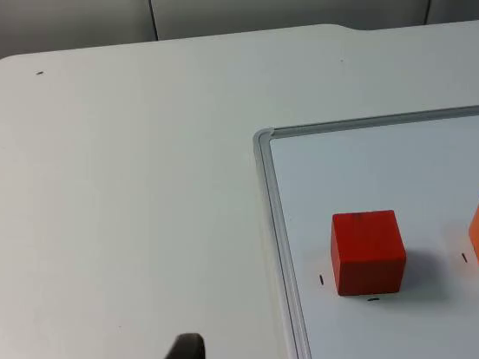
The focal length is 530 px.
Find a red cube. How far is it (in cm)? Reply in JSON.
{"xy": [369, 256], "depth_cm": 40.9}
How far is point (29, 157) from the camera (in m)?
0.609
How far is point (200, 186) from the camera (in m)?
0.555
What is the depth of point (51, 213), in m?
0.547
